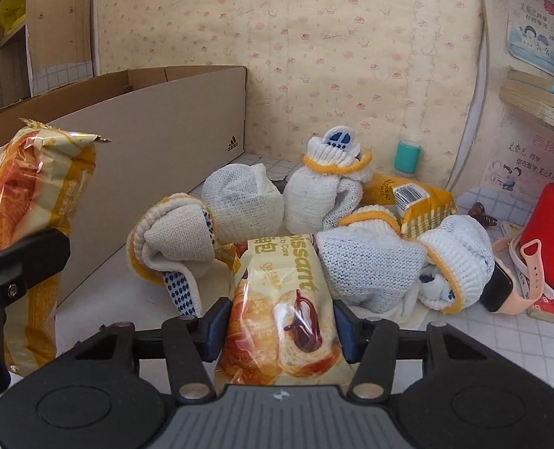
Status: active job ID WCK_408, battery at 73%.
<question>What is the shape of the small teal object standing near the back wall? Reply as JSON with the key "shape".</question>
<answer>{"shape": "cylinder"}</answer>
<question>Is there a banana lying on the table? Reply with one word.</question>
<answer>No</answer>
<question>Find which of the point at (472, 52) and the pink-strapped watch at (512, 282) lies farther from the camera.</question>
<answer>The point at (472, 52).</answer>
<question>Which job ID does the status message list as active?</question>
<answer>Job ID WCK_408</answer>
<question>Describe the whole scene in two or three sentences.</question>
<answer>Black gripper fingers reach over a light, grid-patterned surface, with a shiny orange and yellow food packet between them. Behind the packet are several bundled white fabric items with yellow-orange edging, along with a small teal object and a watch with a pink strap. A large cardboard box and another orange packet are on the left, and a speckled cream wall is at the back.</answer>
